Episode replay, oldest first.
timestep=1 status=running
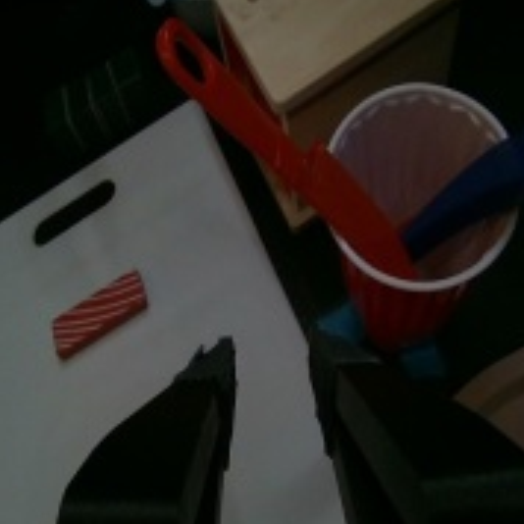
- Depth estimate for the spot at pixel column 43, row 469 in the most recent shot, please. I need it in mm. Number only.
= 332
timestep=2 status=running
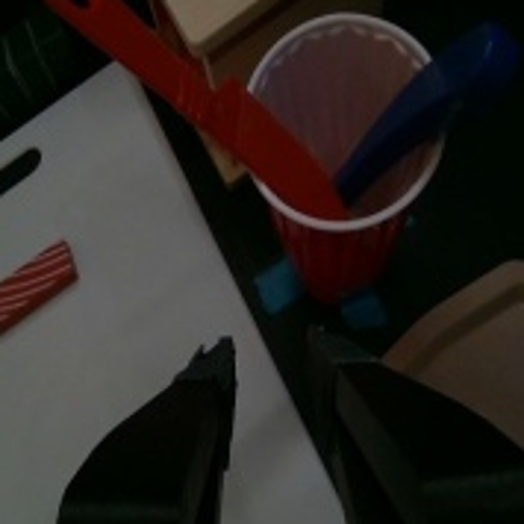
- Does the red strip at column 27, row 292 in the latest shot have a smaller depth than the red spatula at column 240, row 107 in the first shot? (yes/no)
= no
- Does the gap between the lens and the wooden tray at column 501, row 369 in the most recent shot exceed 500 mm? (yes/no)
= no
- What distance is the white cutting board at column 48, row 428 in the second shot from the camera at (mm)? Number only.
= 308
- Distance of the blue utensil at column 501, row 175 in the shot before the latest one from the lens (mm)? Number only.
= 214
